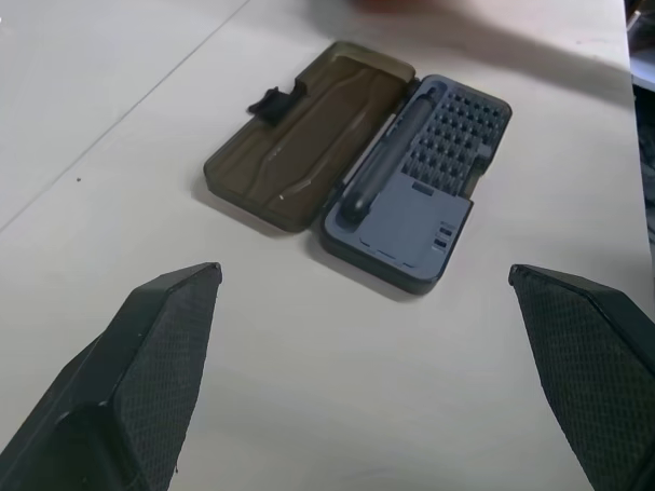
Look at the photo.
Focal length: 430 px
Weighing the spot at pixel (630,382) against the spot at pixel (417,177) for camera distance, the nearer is the spot at pixel (630,382).
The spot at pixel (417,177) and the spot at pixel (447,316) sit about 99 mm from each other.
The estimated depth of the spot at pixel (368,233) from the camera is 260 mm.
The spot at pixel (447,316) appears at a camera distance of 246 mm.
